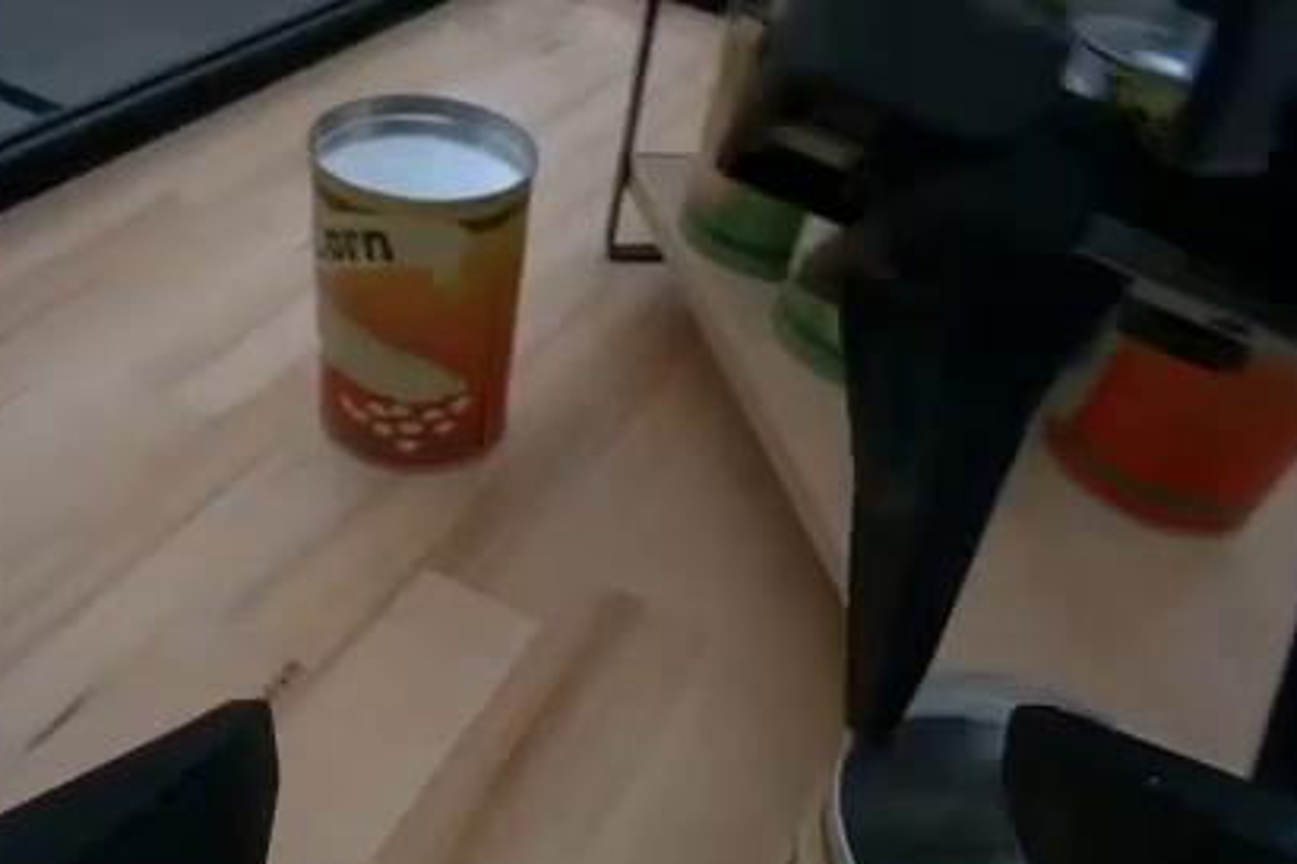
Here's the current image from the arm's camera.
If the orange-labelled corn can at pixel <422, 159> is your reference, is the orange Corn can at pixel <1187, 432> up or down in this image?
down
Is the orange-labelled corn can at pixel <422, 159> narrow enough to fit between gripper fingers that open to 3 centimetres? (Y/N)
N
Moving the orange Corn can at pixel <1187, 432> horizontally to reach the orange-labelled corn can at pixel <422, 159>: right or left?
left
